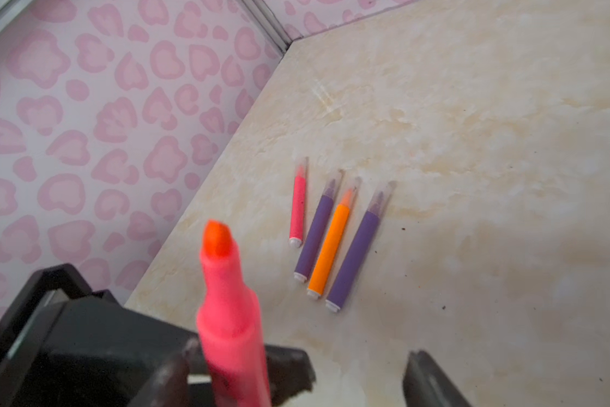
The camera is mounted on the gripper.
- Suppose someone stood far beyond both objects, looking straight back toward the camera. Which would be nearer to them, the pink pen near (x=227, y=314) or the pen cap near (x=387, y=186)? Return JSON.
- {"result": "the pen cap"}
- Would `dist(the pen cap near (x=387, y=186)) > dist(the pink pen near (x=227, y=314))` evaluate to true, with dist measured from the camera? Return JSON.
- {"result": "yes"}
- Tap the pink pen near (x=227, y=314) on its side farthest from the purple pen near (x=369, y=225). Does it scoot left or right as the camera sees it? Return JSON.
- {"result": "right"}
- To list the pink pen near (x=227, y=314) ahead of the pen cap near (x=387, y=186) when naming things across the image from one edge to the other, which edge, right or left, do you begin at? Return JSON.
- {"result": "left"}
